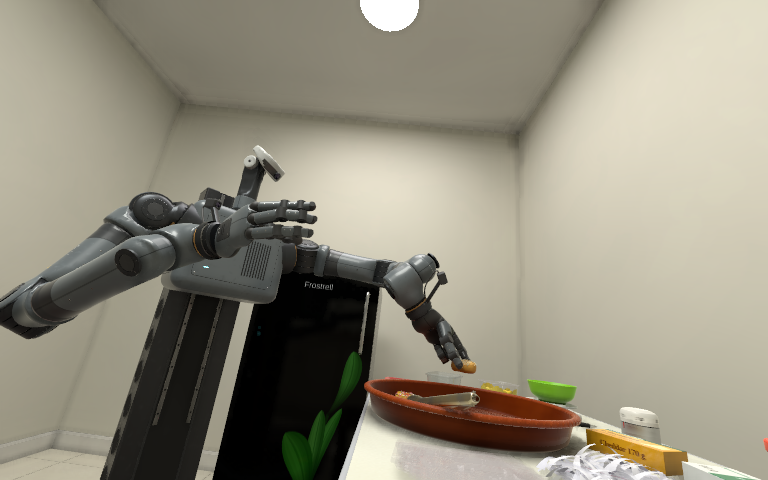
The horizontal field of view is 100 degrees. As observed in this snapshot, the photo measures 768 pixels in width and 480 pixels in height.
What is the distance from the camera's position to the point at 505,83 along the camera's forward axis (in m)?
2.171

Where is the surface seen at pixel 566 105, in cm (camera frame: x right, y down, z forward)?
(106.8, -78.7, 188.4)

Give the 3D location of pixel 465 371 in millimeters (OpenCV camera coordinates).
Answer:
(174, 281, 688)

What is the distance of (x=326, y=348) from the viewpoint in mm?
1324

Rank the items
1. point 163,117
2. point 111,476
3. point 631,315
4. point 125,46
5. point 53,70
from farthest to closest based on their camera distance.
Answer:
1. point 163,117
2. point 125,46
3. point 53,70
4. point 631,315
5. point 111,476

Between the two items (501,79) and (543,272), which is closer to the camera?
(543,272)

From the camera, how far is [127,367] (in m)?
2.124

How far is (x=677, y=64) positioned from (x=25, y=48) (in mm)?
2908

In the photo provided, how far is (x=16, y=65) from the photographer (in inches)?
63.26

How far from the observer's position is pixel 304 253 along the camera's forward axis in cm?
104.5

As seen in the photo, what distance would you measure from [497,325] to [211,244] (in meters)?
2.052

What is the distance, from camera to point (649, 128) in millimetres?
1212

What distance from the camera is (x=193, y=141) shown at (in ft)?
8.705

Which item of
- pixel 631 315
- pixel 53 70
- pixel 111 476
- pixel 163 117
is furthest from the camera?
pixel 163 117

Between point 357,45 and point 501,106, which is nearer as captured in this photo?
point 357,45

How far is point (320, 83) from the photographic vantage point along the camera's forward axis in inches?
93.20

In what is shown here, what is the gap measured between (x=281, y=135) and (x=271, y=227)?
2.443 metres

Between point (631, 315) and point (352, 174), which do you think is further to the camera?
point (352, 174)

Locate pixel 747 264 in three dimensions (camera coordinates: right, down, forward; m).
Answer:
(0.930, 0.063, 0.824)

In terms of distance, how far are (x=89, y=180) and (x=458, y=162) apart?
2.534 metres

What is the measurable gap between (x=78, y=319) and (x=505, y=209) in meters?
3.008

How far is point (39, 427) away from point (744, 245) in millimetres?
3345

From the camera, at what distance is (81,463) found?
6.014 ft
